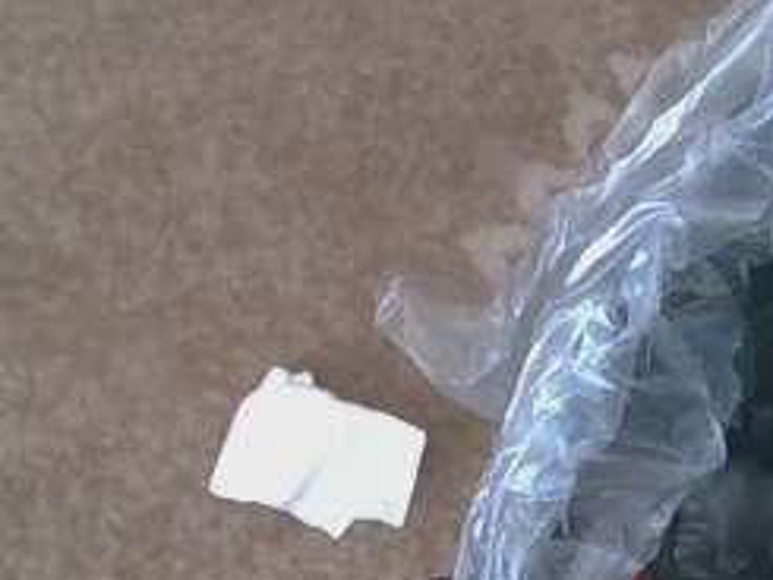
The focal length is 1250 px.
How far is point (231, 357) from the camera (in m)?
0.525
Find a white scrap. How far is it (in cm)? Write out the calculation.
Position in the image: (317, 455)
Edges: (232, 424), (410, 488)
Size in the image = sqrt((410 - 232)**2 + (488 - 424)**2) = 189 px
True size ~ 7.7 cm
Depth = focal length * true size / size in the image = 1250 * 7.7 / 189 = 50.9 cm
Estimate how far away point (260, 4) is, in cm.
61.9
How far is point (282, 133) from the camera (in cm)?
58.3
